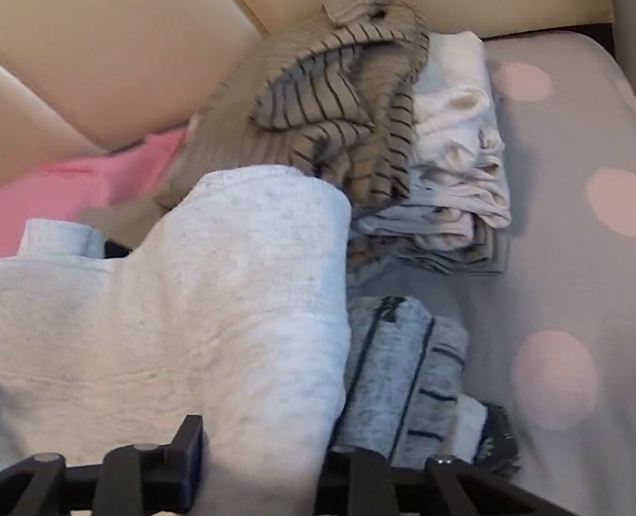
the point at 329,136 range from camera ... 10.4 inches
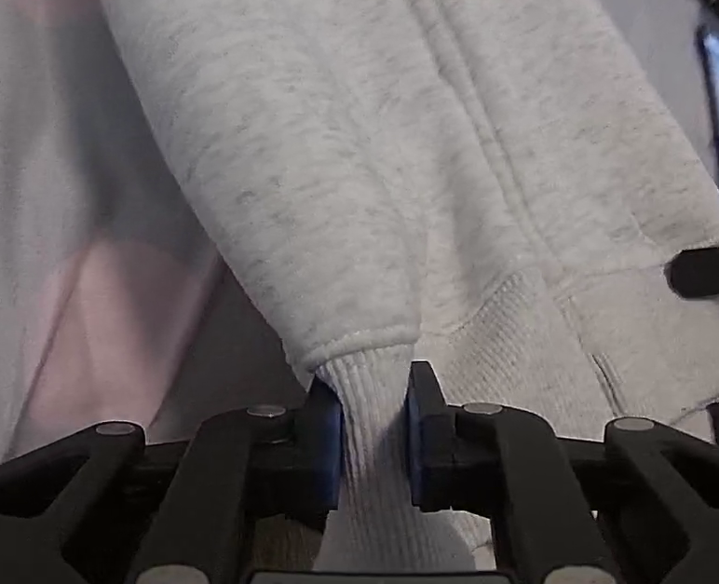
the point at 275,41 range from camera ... 6.8 inches
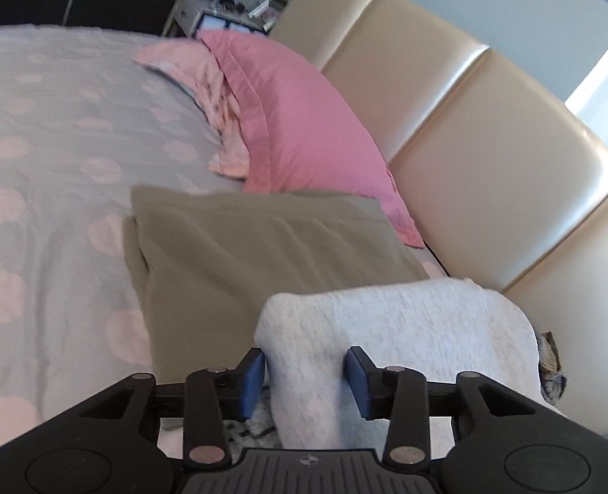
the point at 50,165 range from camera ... 16.6 inches
